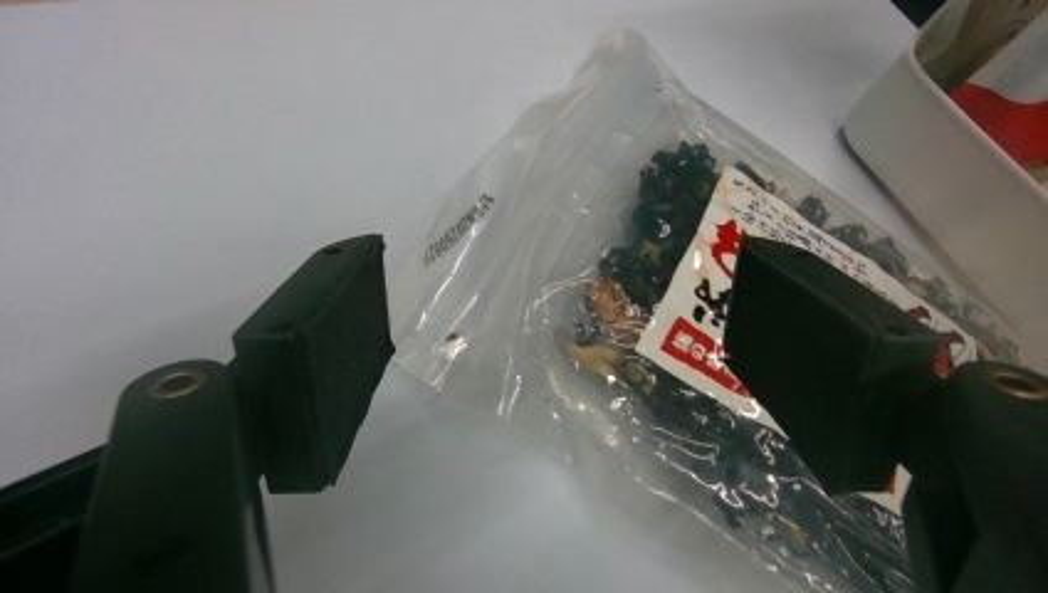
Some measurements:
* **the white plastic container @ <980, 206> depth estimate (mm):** 245
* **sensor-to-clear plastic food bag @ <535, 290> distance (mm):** 162
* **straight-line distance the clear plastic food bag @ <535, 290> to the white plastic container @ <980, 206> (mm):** 226
